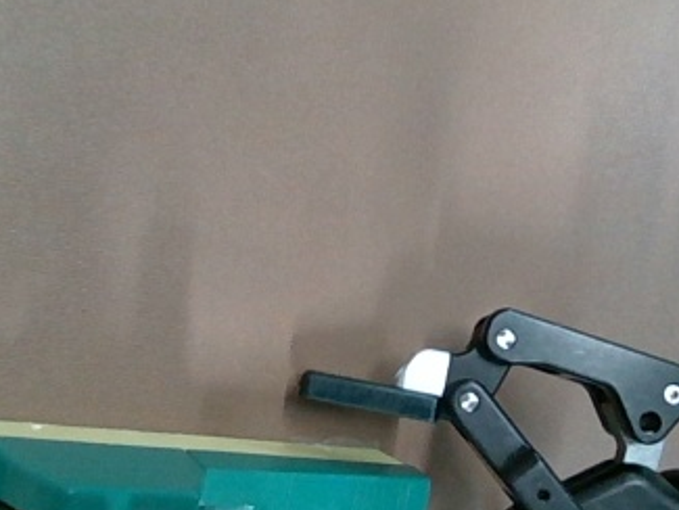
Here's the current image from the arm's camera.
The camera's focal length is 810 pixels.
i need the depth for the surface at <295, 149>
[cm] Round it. About 23cm.
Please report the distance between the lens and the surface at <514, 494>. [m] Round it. About 0.20m.
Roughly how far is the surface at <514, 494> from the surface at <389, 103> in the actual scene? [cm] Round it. About 12cm.
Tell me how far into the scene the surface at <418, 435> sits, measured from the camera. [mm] About 255mm.
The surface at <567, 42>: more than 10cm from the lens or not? Yes.
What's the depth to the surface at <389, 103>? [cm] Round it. About 24cm.
